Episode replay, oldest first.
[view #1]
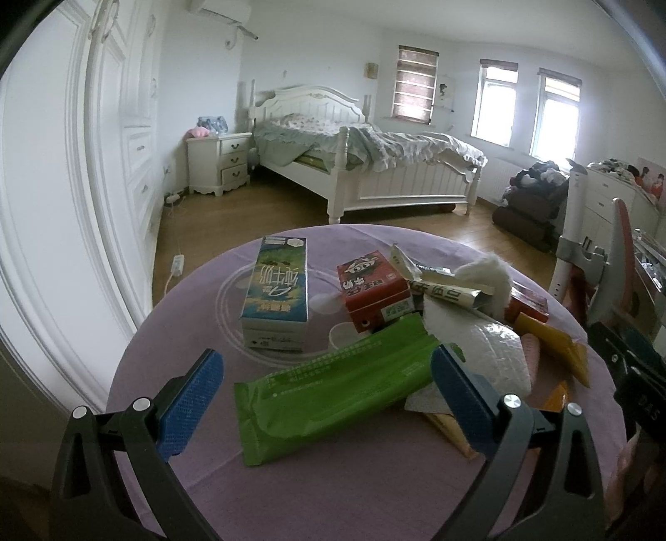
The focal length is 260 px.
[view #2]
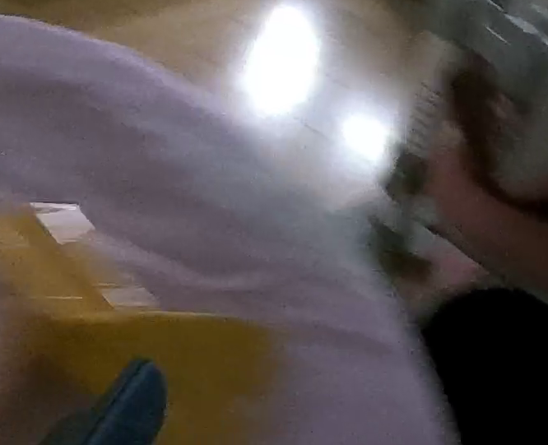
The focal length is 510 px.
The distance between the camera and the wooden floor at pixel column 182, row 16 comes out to 1.609 m.
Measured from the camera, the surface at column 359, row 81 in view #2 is 1.668 m away.
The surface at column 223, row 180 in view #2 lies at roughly 0.263 m from the camera.
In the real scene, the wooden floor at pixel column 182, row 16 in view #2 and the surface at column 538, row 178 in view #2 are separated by 1.388 m, point to point.
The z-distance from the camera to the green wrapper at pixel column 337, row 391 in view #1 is 0.156 m.
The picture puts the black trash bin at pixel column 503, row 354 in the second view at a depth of 0.462 m.
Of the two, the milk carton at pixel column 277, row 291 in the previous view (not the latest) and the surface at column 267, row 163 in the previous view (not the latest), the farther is the surface at column 267, row 163 in the previous view (not the latest).
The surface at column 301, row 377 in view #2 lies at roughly 0.202 m from the camera.
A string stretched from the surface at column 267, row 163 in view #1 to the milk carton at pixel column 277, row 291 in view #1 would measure 2.651 m.
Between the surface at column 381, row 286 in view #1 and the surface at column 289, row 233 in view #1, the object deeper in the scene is the surface at column 289, row 233 in view #1.
